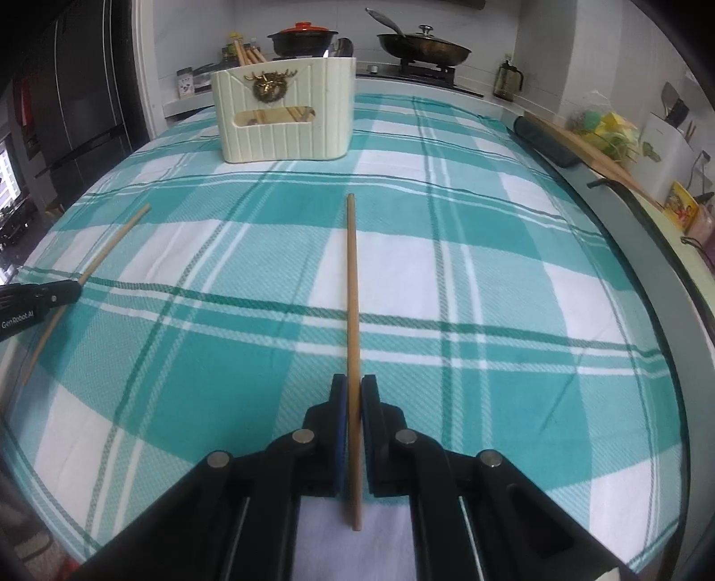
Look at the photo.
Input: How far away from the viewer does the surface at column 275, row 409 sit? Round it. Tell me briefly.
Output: Depth: 0.12m.
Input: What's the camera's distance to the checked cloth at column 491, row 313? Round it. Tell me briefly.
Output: About 0.15m.
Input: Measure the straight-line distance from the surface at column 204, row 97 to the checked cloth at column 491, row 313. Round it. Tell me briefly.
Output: Just about 0.89m.
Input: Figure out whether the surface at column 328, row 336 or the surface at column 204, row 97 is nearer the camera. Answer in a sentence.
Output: I'd say the surface at column 328, row 336.
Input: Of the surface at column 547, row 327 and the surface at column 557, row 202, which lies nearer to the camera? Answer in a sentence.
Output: The surface at column 547, row 327 is closer.
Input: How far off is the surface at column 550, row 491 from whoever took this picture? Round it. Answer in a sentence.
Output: I'd estimate 0.09m.
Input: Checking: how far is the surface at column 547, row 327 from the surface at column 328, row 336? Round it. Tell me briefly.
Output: Roughly 0.14m.
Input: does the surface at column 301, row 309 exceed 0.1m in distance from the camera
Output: yes
